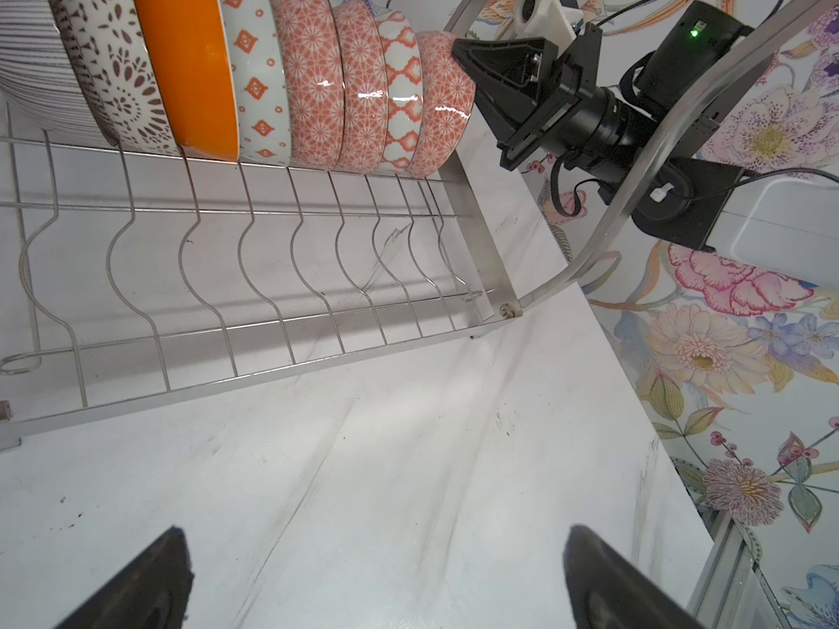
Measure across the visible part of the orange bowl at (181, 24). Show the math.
Actual size ≈ 3.9 cm
Edge pixels: (159, 84), (230, 72)
Size in pixels = sqrt((230 - 159)^2 + (84 - 72)^2) = 72 px
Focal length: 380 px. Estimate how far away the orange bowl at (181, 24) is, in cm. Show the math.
Depth = focal length * actual size / size in pixels = 380 * 3.9 / 72 = 20.6 cm
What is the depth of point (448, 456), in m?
0.346
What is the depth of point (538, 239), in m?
0.547
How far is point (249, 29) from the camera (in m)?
0.222
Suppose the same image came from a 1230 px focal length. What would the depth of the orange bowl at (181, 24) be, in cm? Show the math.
Depth = focal length * actual size / size in pixels = 1230 * 3.9 / 72 = 66.6 cm
